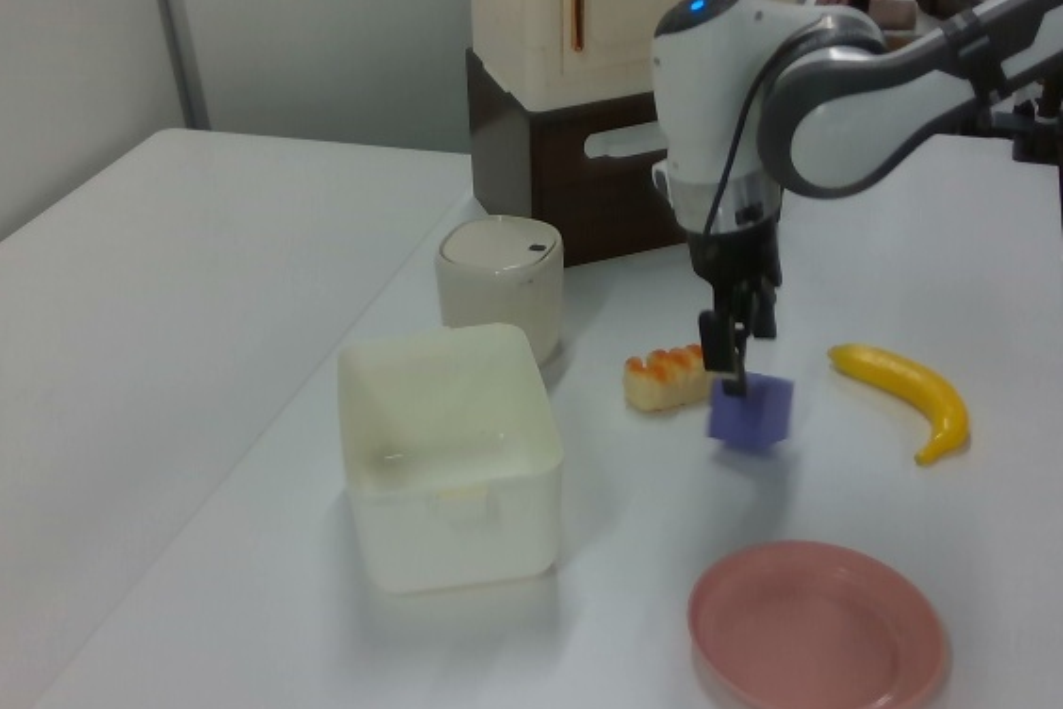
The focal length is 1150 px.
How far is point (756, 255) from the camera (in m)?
0.971
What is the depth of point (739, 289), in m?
0.997
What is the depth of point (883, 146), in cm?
79.6
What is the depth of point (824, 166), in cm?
80.6
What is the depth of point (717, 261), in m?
0.977
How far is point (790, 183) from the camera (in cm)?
83.8
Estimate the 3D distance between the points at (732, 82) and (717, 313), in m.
0.201
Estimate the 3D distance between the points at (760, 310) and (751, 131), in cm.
22.6
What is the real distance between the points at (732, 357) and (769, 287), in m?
0.099
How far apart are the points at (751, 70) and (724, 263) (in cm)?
16.6
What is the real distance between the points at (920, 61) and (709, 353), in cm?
30.9
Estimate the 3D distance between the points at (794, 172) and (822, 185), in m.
0.022
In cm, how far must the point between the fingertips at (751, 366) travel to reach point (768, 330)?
4.4
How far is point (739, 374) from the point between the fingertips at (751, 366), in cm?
5.5
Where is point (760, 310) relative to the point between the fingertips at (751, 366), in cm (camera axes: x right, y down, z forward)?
1.0, -5.4, 0.5
